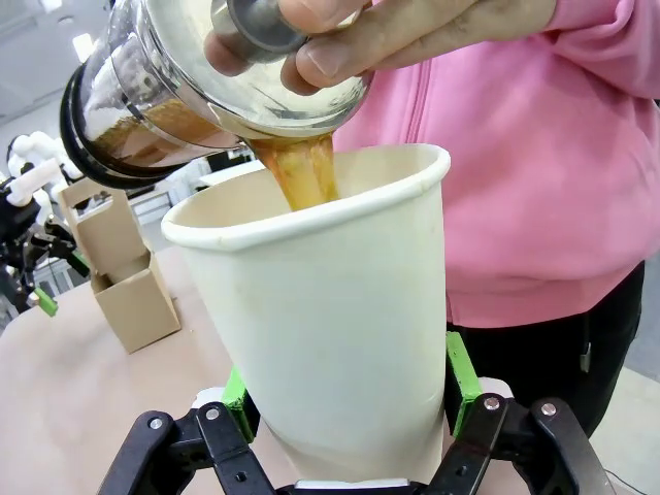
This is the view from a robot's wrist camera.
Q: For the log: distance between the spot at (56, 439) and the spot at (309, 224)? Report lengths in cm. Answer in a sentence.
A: It's about 41.5 centimetres.
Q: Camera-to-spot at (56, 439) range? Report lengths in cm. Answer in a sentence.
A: I'd estimate 28.6 centimetres.
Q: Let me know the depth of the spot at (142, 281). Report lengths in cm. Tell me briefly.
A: About 41.3 centimetres.
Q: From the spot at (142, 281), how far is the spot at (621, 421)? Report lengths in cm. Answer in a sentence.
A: The distance is about 143.0 centimetres.
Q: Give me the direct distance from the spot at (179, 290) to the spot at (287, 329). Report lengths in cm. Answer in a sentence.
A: It comes to 55.6 centimetres.
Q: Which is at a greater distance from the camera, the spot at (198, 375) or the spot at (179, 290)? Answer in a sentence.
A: My answer is the spot at (179, 290).
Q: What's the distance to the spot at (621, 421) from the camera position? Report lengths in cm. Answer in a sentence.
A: It's about 91.3 centimetres away.
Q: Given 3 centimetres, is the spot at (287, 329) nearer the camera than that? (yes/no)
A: no
